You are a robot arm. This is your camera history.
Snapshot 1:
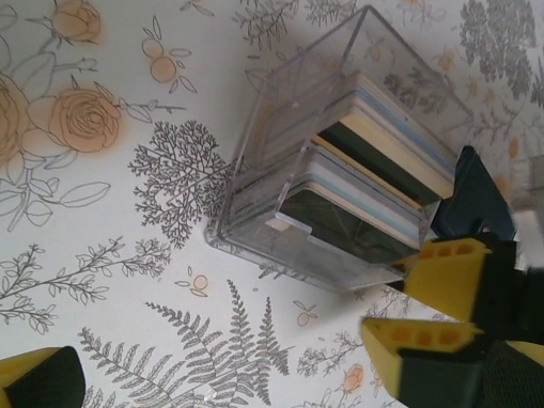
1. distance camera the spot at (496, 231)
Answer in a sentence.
I'd say 14.3 inches.
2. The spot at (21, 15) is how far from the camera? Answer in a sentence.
It's about 6.2 inches away.
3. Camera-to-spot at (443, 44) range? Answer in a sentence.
It's 13.1 inches away.
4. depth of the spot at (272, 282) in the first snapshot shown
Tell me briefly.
About 9.1 inches from the camera.
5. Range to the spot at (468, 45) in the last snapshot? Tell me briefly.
Roughly 14.0 inches from the viewpoint.
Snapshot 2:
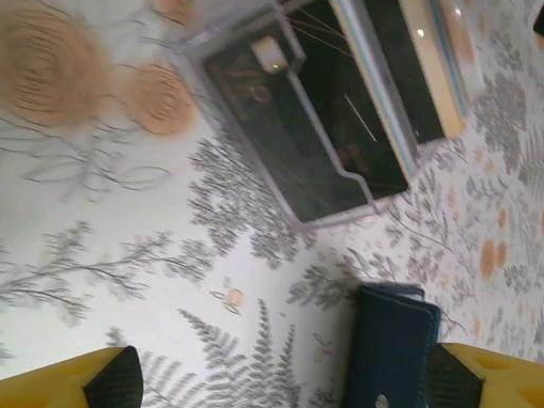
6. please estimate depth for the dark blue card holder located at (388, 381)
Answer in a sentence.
That's 7.8 inches.
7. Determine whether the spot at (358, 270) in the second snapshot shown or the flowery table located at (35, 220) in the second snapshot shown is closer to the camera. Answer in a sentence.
It looks like the flowery table located at (35, 220) in the second snapshot shown is nearer.
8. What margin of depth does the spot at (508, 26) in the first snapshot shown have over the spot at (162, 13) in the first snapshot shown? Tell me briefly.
Close to 8.2 inches.
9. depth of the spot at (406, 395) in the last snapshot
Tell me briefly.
Estimated at 7.2 inches.
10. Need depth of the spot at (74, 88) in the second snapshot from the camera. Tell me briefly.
Roughly 5.5 inches from the viewpoint.
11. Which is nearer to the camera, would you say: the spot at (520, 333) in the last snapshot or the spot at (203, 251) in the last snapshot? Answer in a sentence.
The spot at (203, 251) in the last snapshot is the nearer one.
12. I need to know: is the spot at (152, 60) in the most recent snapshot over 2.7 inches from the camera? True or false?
true
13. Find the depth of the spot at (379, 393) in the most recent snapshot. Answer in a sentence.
It's about 8.1 inches away.
